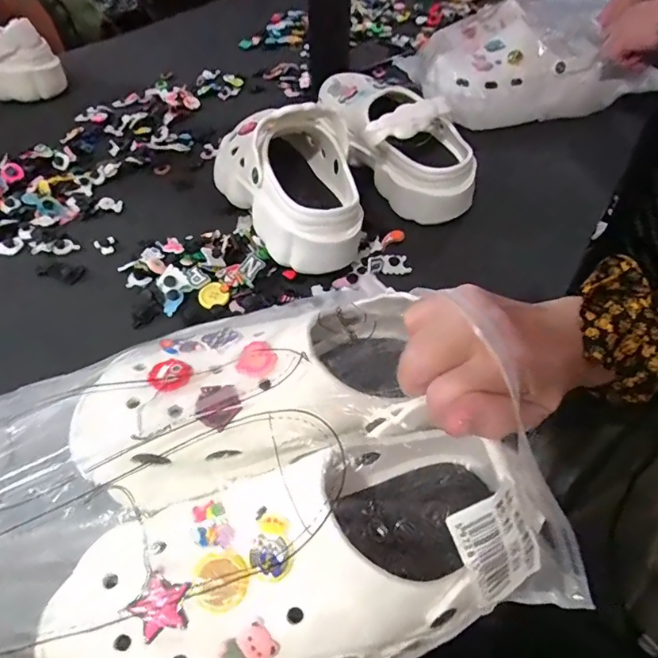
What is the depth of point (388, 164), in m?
0.504
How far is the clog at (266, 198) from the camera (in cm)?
50.8
